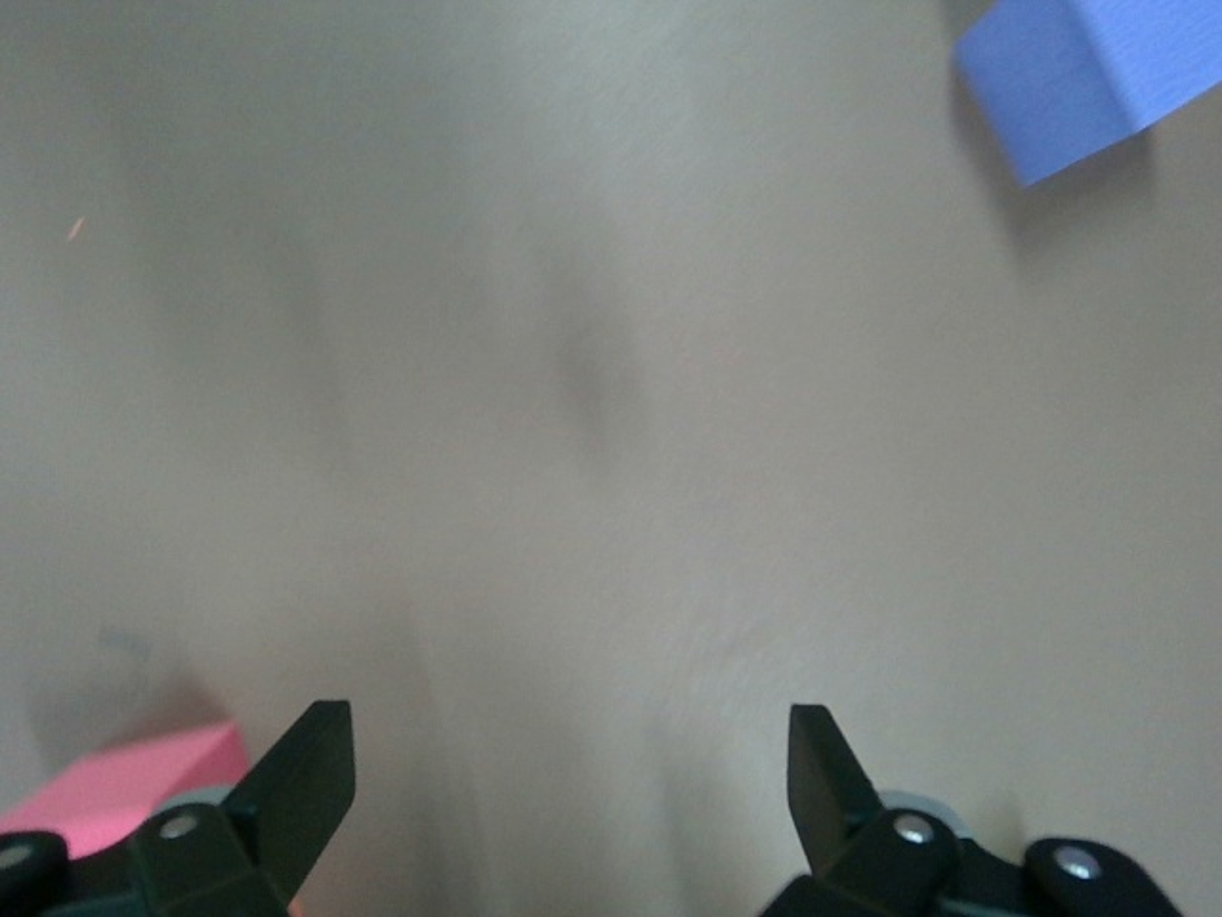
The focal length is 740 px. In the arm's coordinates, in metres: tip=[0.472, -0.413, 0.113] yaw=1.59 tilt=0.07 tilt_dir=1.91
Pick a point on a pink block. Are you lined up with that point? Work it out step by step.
Pink block: pixel (96, 803)
Spot straight below the gripper: (568, 608)
Error right in the image ≈ -0.153 m
Error up in the image ≈ -0.048 m
Image right, in the arm's axes = (cos(yaw), sin(yaw)) = (cos(1.59), sin(1.59)) = (-0.019, 1.000)
Image up, in the arm's axes = (-sin(yaw), cos(yaw)) = (-1.000, -0.019)
Move = error right · image right + error up · image up = -0.153 · (-0.019, 1.000) + (-0.048) · (-1.000, -0.019) = (0.051, -0.152) m
Target = tip + move = (0.472, -0.413) + (0.051, -0.152) = (0.523, -0.565) m
Distance to move = √(0.051² + (-0.152)²) = 0.160 m
Lined up (within 0.02 m)? 0.160 ≥ 0.02, so no
